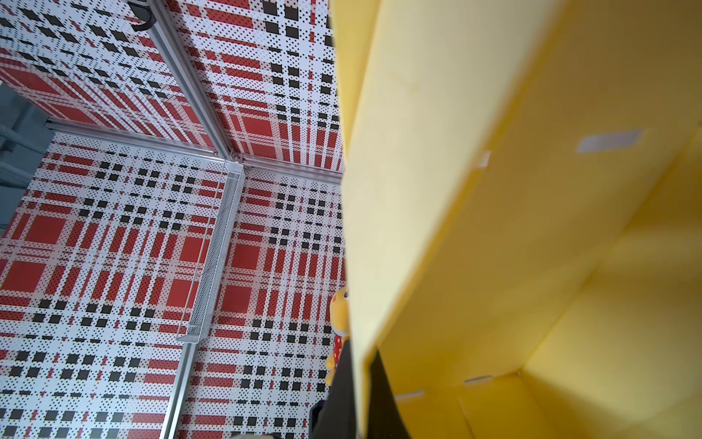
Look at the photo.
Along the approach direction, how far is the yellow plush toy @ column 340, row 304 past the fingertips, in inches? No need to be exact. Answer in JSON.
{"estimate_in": 13}

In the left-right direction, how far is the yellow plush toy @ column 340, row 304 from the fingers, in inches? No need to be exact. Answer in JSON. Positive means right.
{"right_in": -1}

